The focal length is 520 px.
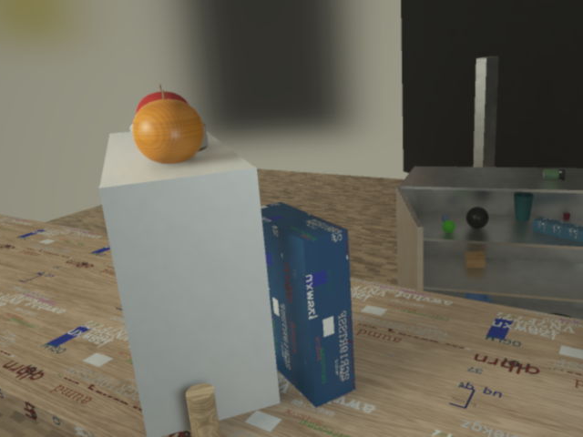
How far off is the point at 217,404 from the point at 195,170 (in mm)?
275

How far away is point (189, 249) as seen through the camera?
55.7 centimetres

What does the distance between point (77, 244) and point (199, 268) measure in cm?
85.5

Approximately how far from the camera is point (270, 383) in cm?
63.0

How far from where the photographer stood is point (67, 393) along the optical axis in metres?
0.706

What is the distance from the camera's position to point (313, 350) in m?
0.604

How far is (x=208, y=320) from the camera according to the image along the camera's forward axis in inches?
23.02

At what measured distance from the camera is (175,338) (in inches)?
22.80

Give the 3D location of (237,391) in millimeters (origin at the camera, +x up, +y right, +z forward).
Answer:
(-204, -64, 619)

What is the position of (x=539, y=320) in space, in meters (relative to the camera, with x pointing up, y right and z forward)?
(-0.156, 0.380, 0.771)

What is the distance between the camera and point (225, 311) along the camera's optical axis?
0.588 meters

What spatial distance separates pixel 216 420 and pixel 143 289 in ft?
0.557

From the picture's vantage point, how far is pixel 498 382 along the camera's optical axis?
2.088ft

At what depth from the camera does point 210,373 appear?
1.979ft

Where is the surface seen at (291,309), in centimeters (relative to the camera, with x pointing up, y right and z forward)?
(-11.0, 0.1, 62.6)

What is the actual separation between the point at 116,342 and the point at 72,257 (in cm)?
47.0
